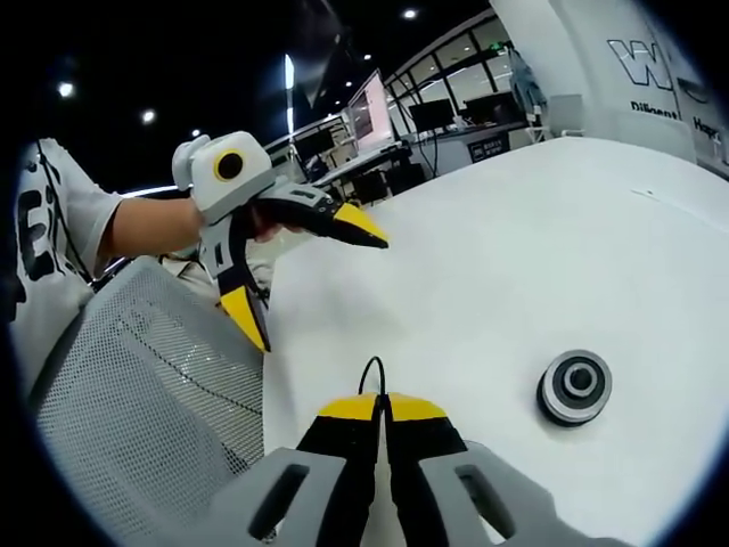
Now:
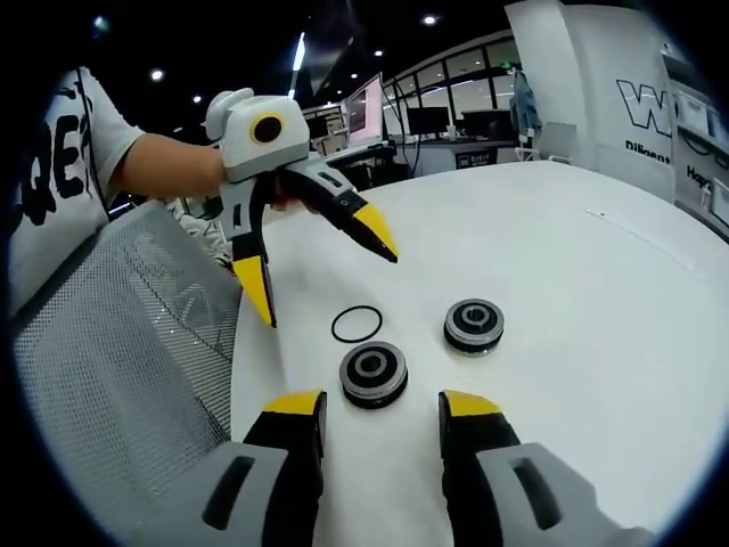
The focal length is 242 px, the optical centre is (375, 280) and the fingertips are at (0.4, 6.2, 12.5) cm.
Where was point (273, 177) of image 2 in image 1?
[249, 209]
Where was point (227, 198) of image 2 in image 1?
[207, 241]
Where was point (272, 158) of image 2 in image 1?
[242, 192]
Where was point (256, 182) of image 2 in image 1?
[232, 218]
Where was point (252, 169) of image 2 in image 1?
[226, 207]
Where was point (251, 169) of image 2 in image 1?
[224, 207]
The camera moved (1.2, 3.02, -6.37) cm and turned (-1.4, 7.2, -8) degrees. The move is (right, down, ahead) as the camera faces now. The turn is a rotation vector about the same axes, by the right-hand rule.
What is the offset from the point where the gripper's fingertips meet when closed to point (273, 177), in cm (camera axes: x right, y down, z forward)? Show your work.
In image 1: (249, 209)
Lens distortion: too large to triangulate
Depth ≈ 19.1 cm
Right of the camera ≈ -9.2 cm
Down from the camera ≈ -9.3 cm
Offset = (right, down, depth) - fingertips = (-9.2, -9.3, 19.1) - (0.4, 6.2, 12.5) = (-9.6, -15.5, 6.6) cm
Is that point where the fingertips would close? no
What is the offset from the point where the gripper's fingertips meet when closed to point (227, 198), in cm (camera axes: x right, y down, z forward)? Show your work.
In image 1: (207, 241)
Lens distortion: large, but it mostly cancels out here
Without the rotation = (207, 241) rotated by (1.4, -7.2, 8) degrees = (165, 203)
Disparity in x = 165 - 227 = -62 px
Pixels from centre = 165 - 375 = -210 px
Depth = (focal length * move right - pixels from centre * move ahead) / disparity = (242 * 1.2 - (-210) * (-6.37)) / (-62) = (290.4 - 1337.7) / (-62) = -1047.3 / (-62) = 16.9 cm
Right of the camera ≈ -12.5 cm
Down from the camera ≈ -6.9 cm
Offset = (right, down, depth) - fingertips = (-12.5, -6.9, 16.9) - (0.4, 6.2, 12.5) = (-12.9, -13.1, 4.4) cm
Is that point where the fingertips would close? no
